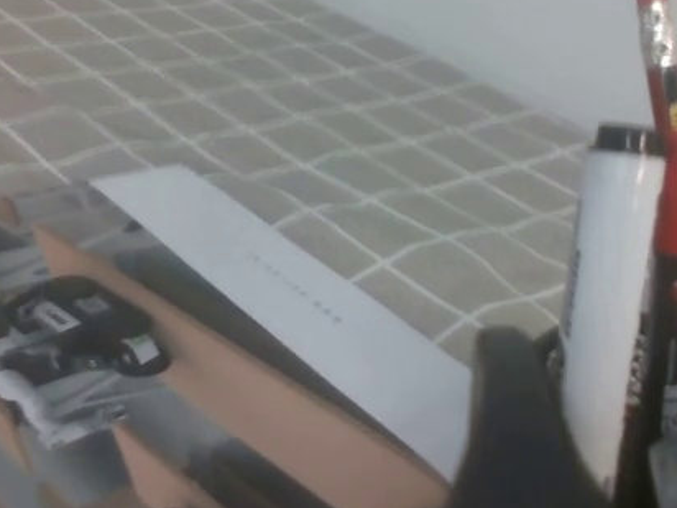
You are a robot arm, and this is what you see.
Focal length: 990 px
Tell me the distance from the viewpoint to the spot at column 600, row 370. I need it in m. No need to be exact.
0.20 m
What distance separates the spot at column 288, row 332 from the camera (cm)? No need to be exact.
34 cm
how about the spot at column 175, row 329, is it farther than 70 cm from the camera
No
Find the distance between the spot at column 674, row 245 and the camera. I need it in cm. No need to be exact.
21 cm
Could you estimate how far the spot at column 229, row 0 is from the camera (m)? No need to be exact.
0.73 m
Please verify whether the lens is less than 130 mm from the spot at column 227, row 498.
No
